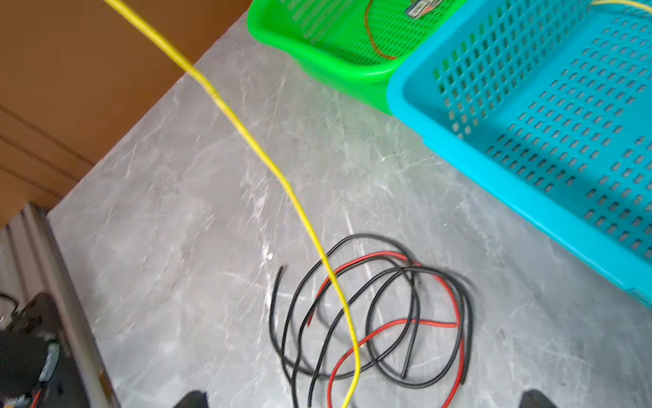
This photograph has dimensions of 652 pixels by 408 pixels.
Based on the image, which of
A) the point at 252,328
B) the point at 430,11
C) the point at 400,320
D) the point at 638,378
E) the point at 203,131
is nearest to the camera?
the point at 638,378

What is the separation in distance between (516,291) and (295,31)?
0.401 meters

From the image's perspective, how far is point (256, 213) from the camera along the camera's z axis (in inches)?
16.75

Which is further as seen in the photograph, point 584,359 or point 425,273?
point 425,273

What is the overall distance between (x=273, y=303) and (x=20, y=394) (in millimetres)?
297

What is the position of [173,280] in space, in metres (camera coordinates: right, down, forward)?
(-0.173, 0.082, 0.435)

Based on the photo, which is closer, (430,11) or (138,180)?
(430,11)

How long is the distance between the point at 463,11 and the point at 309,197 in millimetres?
226

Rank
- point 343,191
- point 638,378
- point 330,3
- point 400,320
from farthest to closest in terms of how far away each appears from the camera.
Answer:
point 330,3, point 343,191, point 400,320, point 638,378

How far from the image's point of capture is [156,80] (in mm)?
696

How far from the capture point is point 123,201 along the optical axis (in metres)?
0.552

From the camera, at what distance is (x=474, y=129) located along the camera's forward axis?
327 mm

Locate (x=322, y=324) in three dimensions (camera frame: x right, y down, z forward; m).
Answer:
(-0.002, 0.102, 0.324)

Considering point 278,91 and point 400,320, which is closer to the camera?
point 400,320

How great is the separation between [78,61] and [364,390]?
0.640 m

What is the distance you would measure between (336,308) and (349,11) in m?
0.396

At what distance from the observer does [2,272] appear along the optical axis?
1.960 feet

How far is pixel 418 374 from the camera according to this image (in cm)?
26.9

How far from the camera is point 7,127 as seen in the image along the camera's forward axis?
1.976 ft

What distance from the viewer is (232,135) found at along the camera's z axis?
0.515m

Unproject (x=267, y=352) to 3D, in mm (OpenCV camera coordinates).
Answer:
(-52, 128, 337)

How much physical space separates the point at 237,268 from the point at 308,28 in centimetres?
31.0

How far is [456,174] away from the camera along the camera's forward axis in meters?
0.331
